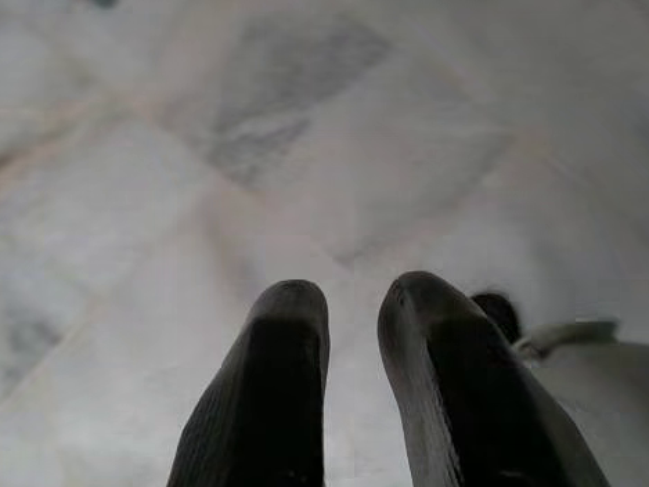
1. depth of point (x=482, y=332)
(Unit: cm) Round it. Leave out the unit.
7
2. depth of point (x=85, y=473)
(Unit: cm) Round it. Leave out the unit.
71
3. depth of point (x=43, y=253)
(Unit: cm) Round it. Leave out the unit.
76
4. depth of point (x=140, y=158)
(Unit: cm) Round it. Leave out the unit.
73
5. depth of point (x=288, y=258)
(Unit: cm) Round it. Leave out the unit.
67
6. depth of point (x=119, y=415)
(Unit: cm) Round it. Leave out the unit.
71
